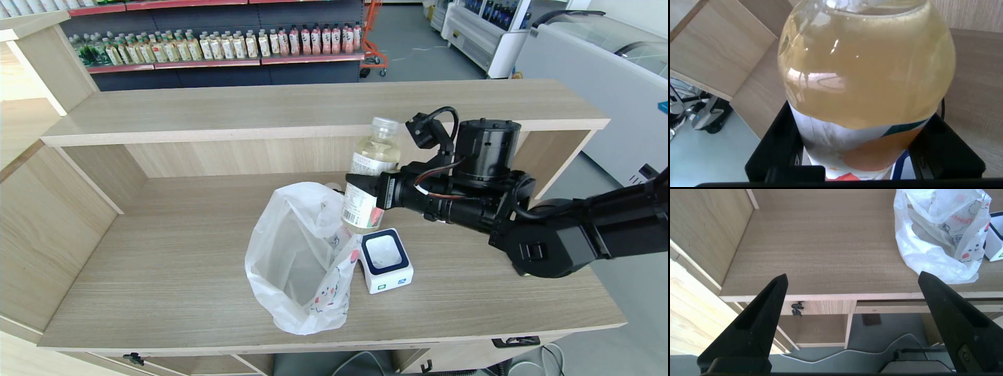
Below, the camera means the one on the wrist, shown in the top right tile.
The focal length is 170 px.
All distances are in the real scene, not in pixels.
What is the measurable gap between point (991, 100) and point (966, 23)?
0.484 feet

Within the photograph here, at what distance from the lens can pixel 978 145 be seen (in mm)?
273

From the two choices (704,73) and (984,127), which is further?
(704,73)

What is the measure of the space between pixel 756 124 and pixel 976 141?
0.54m

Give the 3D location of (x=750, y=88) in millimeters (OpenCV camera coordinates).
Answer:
(-324, -12, 643)

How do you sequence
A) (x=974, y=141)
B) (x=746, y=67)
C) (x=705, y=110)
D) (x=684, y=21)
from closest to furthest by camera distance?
(x=974, y=141) < (x=684, y=21) < (x=746, y=67) < (x=705, y=110)

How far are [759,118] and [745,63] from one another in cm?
25.5

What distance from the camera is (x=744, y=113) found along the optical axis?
583mm

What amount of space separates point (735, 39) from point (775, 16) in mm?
173

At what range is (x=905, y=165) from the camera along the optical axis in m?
0.26

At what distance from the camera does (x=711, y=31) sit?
55.0 cm

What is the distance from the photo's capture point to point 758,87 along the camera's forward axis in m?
0.62

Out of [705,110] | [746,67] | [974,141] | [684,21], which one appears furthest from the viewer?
[705,110]

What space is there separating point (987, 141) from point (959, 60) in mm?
170

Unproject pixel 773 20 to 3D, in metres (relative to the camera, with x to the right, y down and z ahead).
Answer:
(-0.240, -0.276, 0.653)

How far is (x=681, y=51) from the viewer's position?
51.8 centimetres

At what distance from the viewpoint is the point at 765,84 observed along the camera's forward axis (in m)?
0.61

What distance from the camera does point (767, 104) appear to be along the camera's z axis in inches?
21.77

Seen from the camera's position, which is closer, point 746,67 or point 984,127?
point 984,127

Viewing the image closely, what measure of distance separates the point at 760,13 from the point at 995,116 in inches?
28.17

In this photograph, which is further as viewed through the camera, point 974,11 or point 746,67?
point 746,67

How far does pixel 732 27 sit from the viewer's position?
0.59 metres

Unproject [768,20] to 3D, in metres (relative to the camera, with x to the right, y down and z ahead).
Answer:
(-0.256, -0.271, 0.641)
